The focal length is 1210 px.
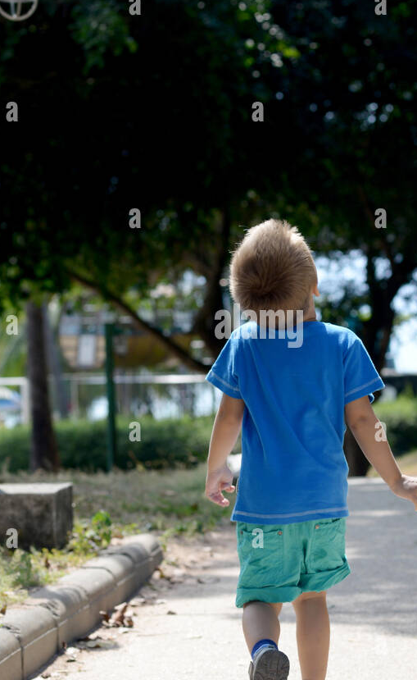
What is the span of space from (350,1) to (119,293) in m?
7.45

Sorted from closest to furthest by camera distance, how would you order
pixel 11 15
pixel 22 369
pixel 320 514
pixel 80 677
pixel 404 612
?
1. pixel 320 514
2. pixel 80 677
3. pixel 404 612
4. pixel 11 15
5. pixel 22 369

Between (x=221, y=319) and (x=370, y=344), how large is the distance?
2231 mm

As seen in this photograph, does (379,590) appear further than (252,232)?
Yes

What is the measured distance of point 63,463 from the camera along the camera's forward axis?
18966mm

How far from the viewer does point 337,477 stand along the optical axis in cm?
400

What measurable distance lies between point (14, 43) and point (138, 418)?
834 cm

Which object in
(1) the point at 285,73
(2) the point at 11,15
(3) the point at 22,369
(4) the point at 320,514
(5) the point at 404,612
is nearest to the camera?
(4) the point at 320,514

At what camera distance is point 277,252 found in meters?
4.06

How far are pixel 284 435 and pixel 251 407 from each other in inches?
5.9

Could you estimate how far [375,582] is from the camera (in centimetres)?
688

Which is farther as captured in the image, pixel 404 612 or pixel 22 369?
pixel 22 369

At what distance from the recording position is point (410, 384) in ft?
103

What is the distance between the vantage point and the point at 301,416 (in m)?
4.01

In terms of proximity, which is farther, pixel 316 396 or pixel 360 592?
pixel 360 592

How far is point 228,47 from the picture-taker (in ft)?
39.7

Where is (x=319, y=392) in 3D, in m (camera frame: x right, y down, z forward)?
(0.37, 0.18, 4.02)

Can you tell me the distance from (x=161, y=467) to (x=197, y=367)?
3.57m

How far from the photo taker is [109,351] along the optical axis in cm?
1375

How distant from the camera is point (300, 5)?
562 inches

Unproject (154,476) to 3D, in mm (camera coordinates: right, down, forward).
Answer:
(-542, 1367, 12141)

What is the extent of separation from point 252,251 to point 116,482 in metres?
7.42

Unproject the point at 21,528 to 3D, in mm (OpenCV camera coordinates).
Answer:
(-1077, 1088, 6999)
